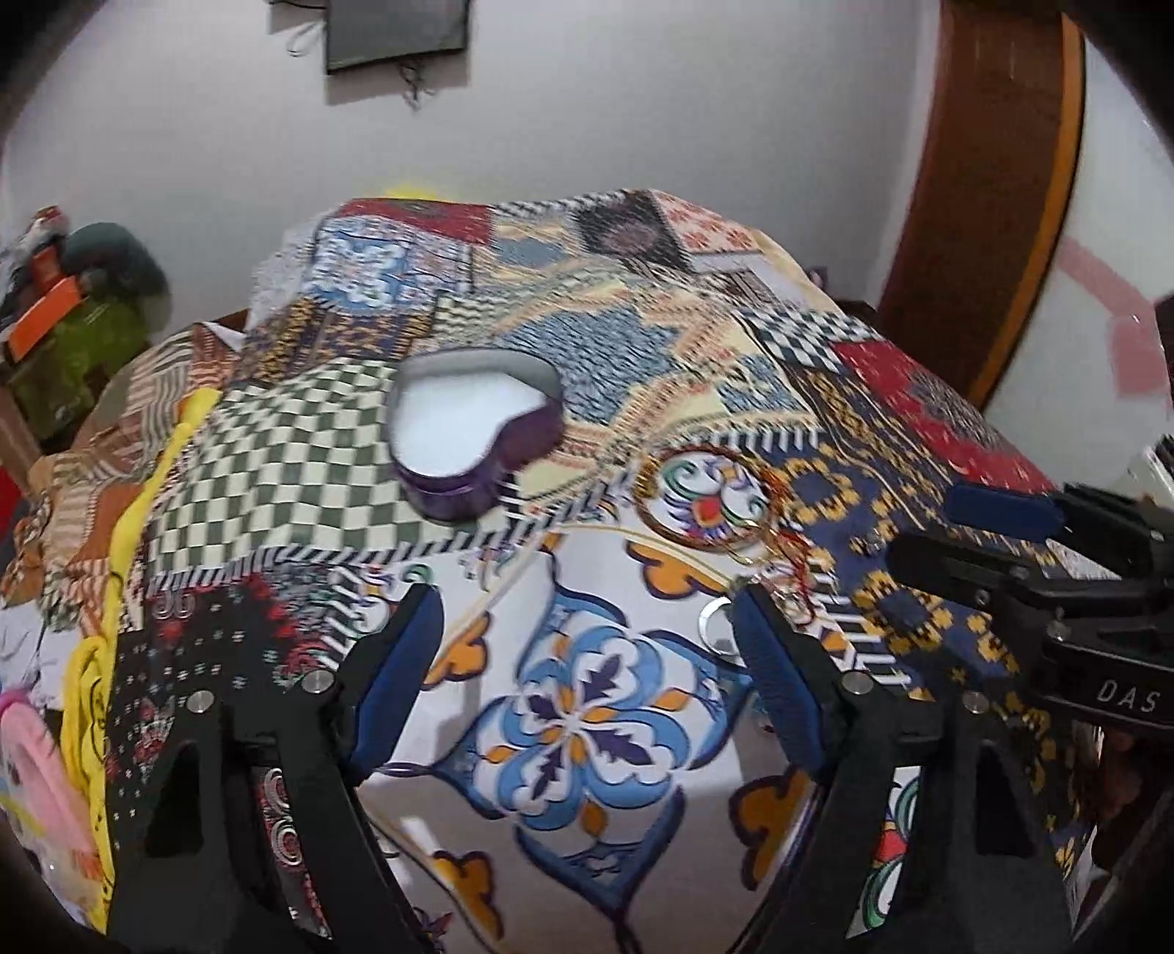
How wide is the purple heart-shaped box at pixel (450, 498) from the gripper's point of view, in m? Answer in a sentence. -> The estimated width of the purple heart-shaped box at pixel (450, 498) is 0.096 meters.
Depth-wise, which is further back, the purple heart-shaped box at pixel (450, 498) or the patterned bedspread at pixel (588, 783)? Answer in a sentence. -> Measured from the camera, the farther of the purple heart-shaped box at pixel (450, 498) and the patterned bedspread at pixel (588, 783) is the purple heart-shaped box.
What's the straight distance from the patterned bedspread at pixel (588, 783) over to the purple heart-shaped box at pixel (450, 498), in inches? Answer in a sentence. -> Taking depth into account, the patterned bedspread at pixel (588, 783) and the purple heart-shaped box at pixel (450, 498) are 5.6 inches apart.
